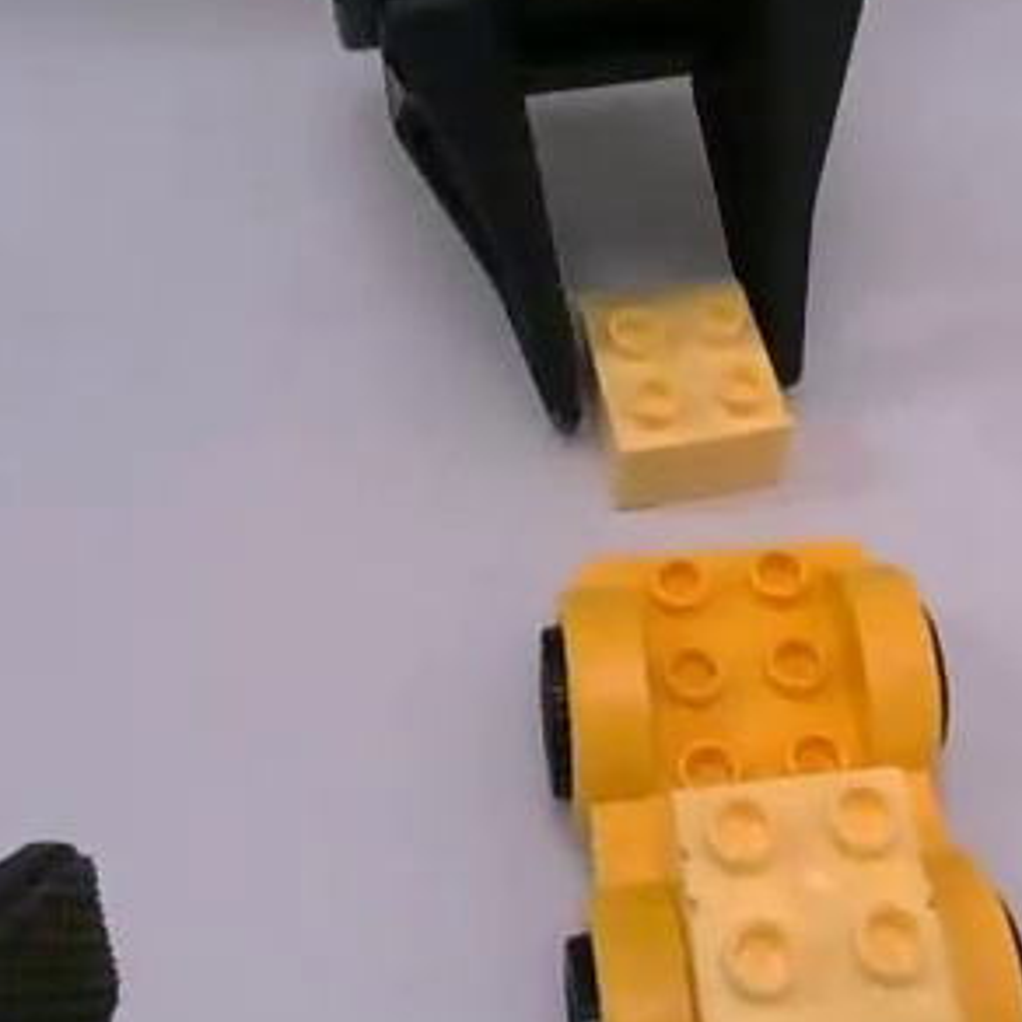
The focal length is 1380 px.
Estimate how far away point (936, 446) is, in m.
0.269
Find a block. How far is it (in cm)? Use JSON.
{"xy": [698, 421], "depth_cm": 24.6}
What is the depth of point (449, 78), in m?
0.229
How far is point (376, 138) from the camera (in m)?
0.309
